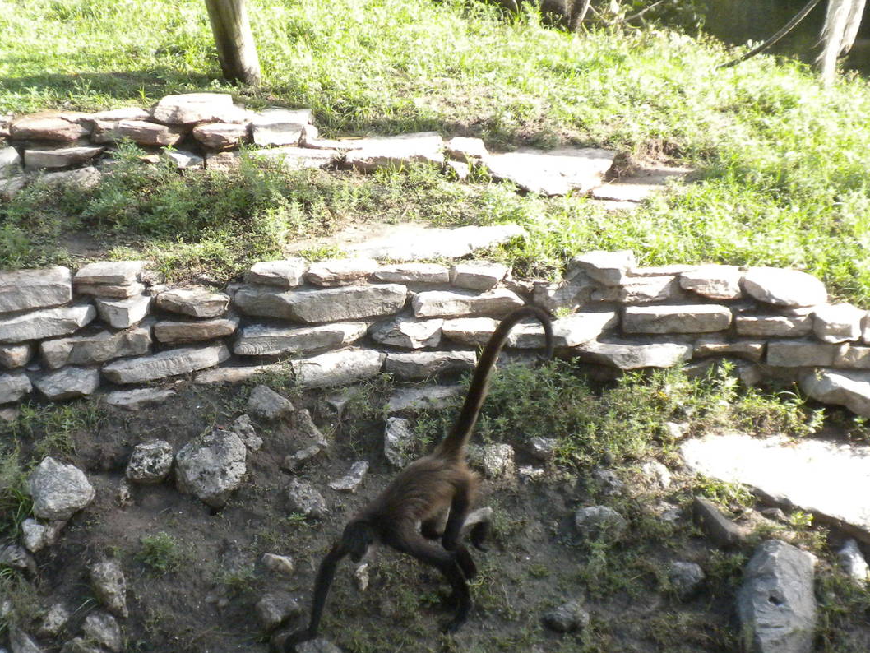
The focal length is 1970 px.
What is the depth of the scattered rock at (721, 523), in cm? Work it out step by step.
Edges: (692, 499), (744, 542)
True size ≈ 22.1 cm
Apparent size = √((744 - 692)² + (542 - 499)²) = 67 px
Depth = focal length · true size / apparent size = 1970 · 22.1 / 67 = 649.8 cm
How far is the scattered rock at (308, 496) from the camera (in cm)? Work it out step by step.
Edges: (285, 500), (325, 500)
True size ≈ 13.4 cm
Apparent size = 325 - 285 = 40 px
Depth = focal length · true size / apparent size = 1970 · 13.4 / 40 = 660.0 cm
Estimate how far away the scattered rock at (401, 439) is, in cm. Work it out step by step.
Edges: (398, 416), (398, 468)
True size ≈ 16.6 cm
Apparent size = 468 - 416 = 52 px
Depth = focal length · true size / apparent size = 1970 · 16.6 / 52 = 628.9 cm
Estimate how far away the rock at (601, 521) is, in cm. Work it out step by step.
Edges: (574, 523), (627, 523)
True size ≈ 19.1 cm
Apparent size = 627 - 574 = 53 px
Depth = focal length · true size / apparent size = 1970 · 19.1 / 53 = 709.9 cm
